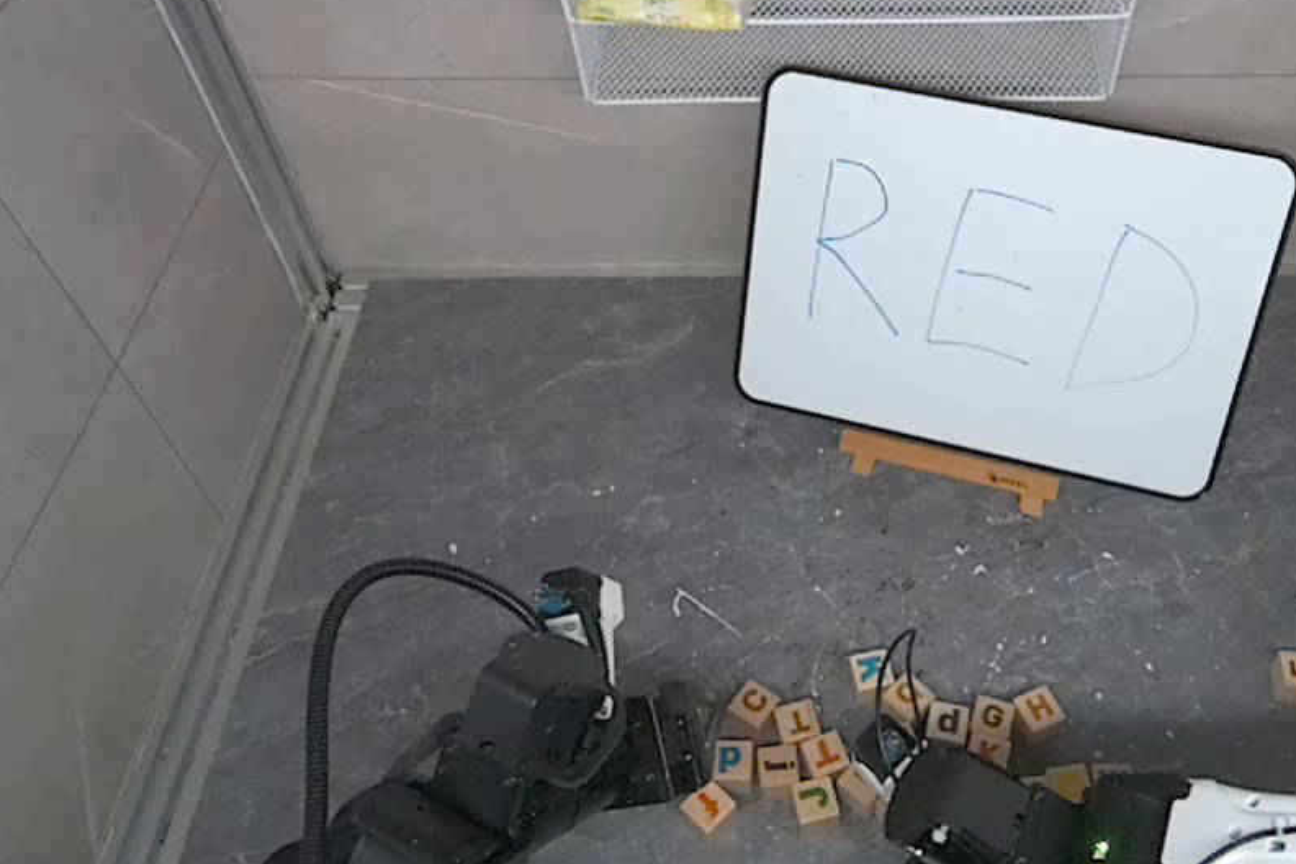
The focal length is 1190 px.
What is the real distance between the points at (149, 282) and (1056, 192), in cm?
74.8
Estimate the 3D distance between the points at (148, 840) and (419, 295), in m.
0.551
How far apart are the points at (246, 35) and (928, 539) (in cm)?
75.3
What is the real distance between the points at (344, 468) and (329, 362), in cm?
15.7
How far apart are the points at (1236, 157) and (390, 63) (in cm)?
73.6
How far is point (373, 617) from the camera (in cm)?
99.7
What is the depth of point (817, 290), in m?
1.008
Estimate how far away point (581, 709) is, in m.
0.628
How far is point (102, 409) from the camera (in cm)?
91.8
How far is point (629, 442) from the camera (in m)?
1.105
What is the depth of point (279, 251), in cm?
121.3
